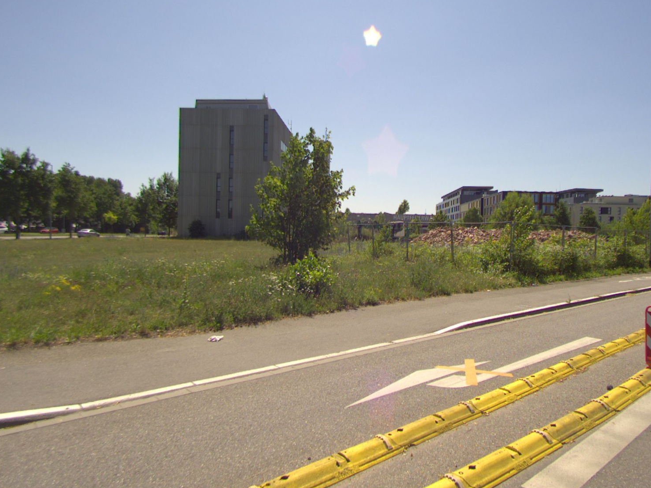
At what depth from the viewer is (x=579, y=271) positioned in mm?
16062

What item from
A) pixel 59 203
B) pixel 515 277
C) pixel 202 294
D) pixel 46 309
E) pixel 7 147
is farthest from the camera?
pixel 59 203

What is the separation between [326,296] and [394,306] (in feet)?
4.77

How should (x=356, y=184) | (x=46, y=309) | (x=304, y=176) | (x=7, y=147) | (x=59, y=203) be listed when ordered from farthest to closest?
(x=59, y=203)
(x=7, y=147)
(x=304, y=176)
(x=356, y=184)
(x=46, y=309)

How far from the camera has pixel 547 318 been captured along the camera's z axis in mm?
8166

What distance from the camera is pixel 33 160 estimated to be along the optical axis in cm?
5339

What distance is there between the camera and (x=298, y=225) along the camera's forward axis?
1618 cm

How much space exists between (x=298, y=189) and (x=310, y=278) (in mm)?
9438

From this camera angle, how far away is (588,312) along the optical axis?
8.86m

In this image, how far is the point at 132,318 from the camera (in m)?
6.95

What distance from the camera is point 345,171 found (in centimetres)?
1706

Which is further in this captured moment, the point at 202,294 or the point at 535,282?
the point at 535,282

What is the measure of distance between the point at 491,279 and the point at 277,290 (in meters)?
6.92

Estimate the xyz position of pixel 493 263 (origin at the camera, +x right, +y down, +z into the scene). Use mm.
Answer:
(5757, 648, 14670)

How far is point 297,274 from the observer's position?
9.38 metres

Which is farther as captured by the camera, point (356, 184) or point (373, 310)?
point (356, 184)

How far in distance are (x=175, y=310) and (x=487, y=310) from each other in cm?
582

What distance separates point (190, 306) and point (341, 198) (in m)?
10.2

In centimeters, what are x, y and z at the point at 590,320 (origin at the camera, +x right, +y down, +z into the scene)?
(499, 139, 796)

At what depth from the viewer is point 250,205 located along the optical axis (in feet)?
55.1

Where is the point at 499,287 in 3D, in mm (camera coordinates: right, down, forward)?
(5016, 1198, 12301)

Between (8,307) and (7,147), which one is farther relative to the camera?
(7,147)

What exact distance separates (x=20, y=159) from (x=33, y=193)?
12.9 ft
